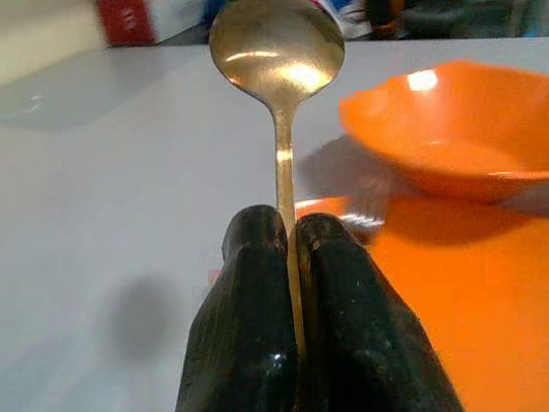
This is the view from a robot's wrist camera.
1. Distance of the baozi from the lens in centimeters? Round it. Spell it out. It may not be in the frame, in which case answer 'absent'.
absent
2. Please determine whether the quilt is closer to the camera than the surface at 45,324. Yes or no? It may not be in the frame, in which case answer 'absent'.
absent
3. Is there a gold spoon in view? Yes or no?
yes
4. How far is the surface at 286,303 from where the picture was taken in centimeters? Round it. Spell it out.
six centimetres
